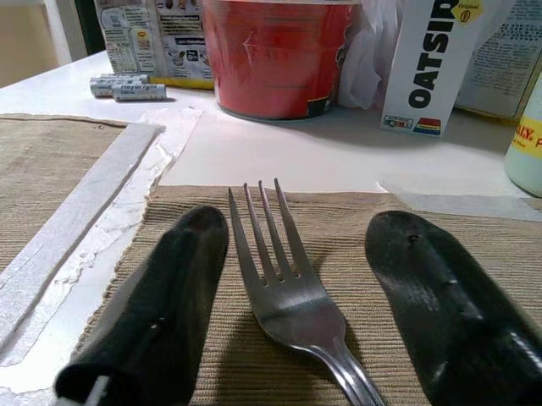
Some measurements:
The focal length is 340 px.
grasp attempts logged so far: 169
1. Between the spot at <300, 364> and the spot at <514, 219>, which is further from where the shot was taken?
spot at <514, 219>
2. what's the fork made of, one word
Metal
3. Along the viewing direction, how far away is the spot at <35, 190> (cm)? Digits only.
17.0
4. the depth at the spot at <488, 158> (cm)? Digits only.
22.2
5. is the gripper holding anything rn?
Nothing, the jaws are open
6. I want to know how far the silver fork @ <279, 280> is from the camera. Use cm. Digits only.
12.3
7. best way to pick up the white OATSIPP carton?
Grip it gently by the sides and keep it upright so it doesn't get crushed or spill.
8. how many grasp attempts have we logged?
We've logged 169 grasp attempts so far.
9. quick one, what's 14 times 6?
It's 84
